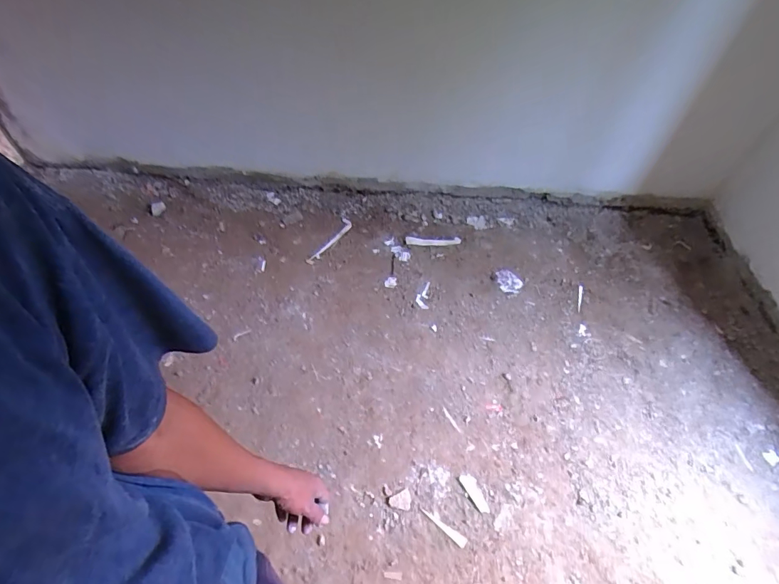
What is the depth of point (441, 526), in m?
1.21
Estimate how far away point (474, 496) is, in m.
1.26
